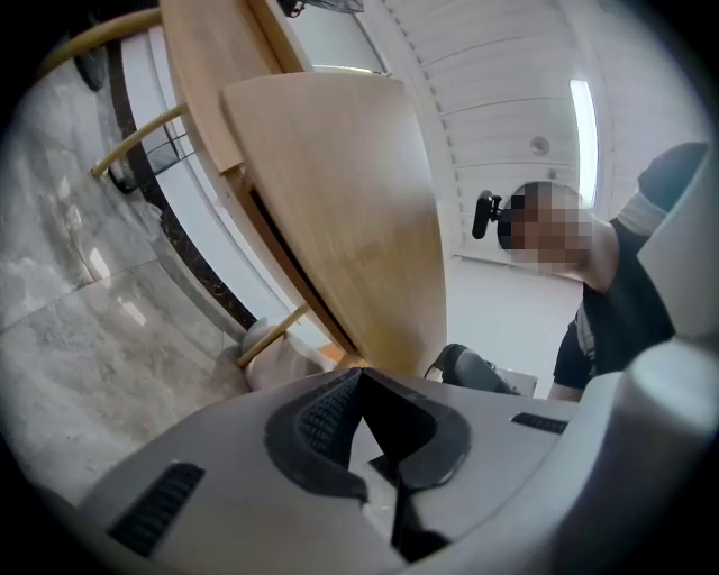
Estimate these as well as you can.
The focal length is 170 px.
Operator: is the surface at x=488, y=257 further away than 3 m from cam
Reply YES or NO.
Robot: NO
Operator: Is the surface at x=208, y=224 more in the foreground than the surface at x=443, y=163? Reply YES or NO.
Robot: YES
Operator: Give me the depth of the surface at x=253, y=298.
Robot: 0.93 m
